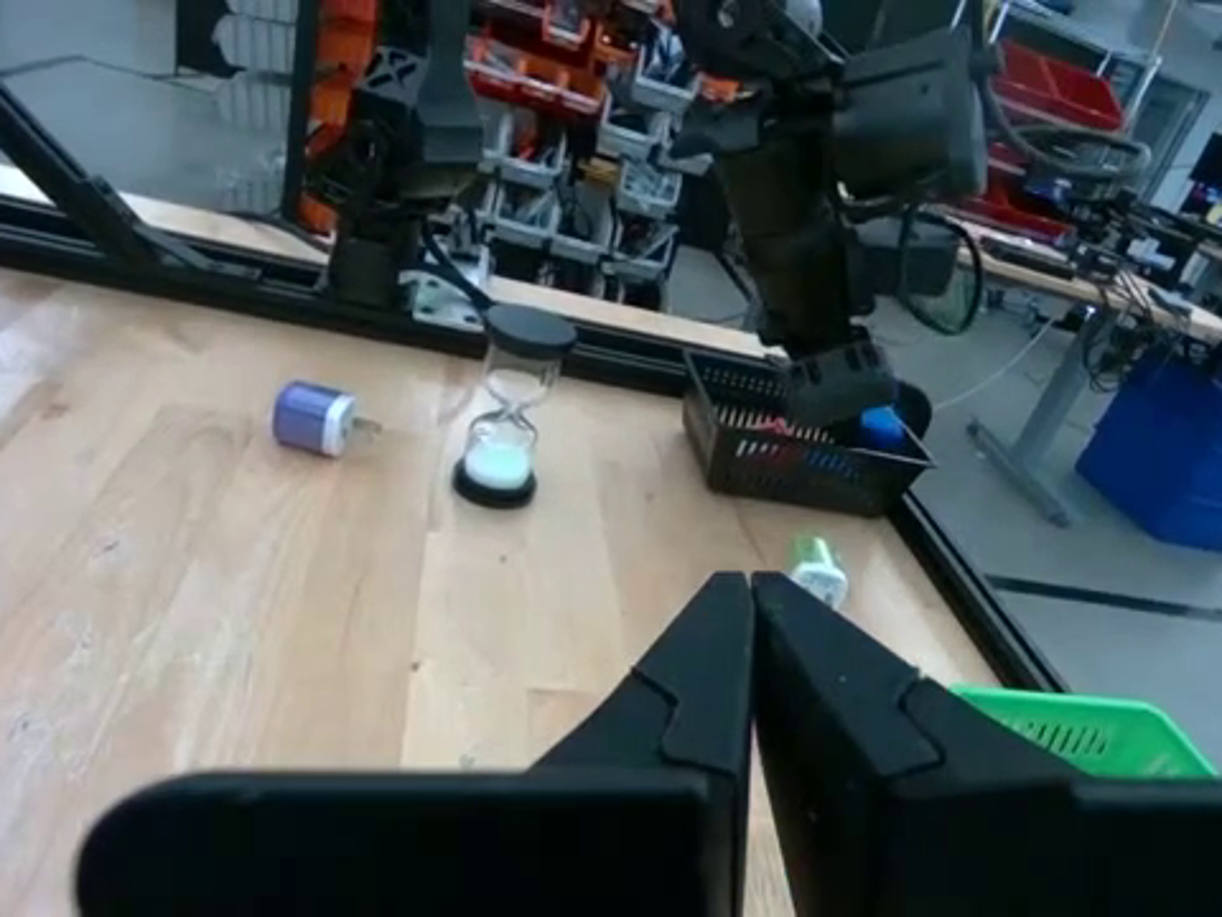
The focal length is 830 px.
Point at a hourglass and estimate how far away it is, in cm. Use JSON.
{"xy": [528, 334], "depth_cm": 40.4}
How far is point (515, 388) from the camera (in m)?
0.418
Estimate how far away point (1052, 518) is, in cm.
279.1
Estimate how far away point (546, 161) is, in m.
2.060
